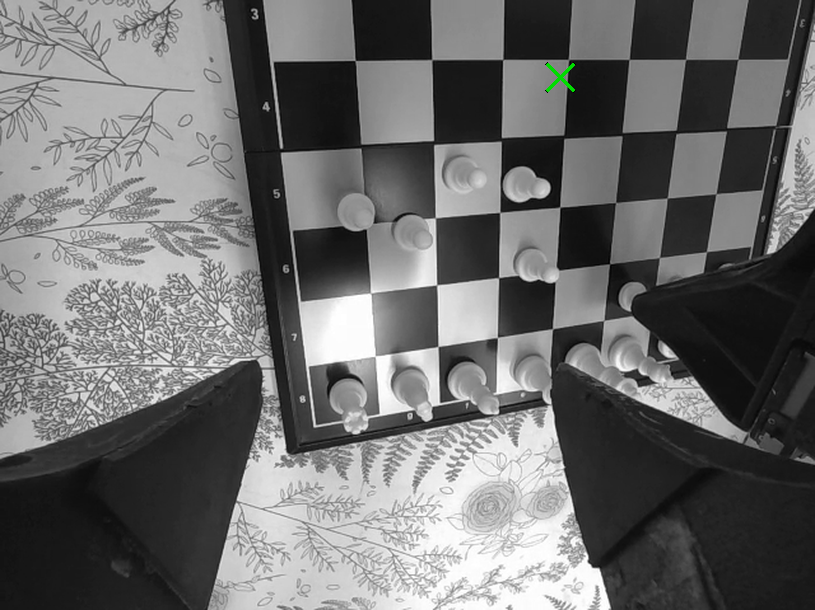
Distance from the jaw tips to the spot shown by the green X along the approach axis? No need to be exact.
about 14cm

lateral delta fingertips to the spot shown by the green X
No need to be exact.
right 7cm

